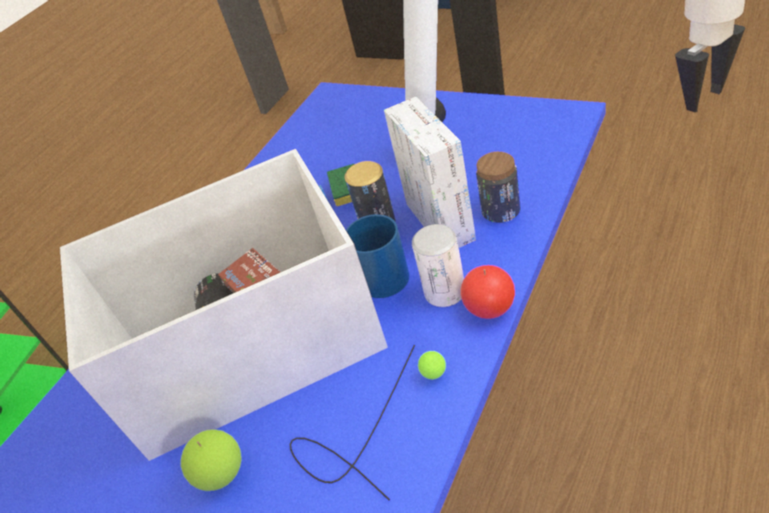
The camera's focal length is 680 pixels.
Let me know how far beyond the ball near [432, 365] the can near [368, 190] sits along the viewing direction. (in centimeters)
by 19.3 cm
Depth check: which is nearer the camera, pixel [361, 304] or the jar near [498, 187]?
pixel [361, 304]
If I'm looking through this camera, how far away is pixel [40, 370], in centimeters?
Estimated at 243.3 cm.
